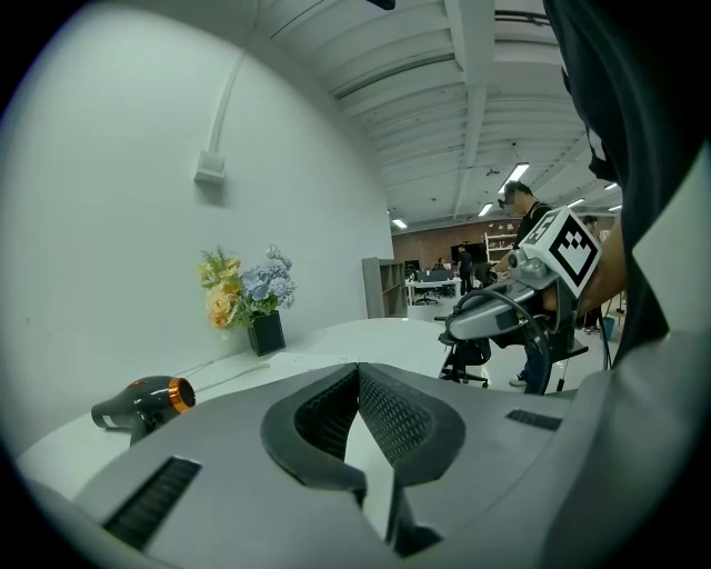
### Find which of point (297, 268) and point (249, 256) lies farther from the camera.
point (297, 268)

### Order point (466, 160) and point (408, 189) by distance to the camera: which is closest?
point (466, 160)

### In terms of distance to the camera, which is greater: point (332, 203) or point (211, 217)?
point (332, 203)

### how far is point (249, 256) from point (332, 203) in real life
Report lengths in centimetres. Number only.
68.2

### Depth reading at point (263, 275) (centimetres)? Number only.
36.7

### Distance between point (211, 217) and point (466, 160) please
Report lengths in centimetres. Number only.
351.1

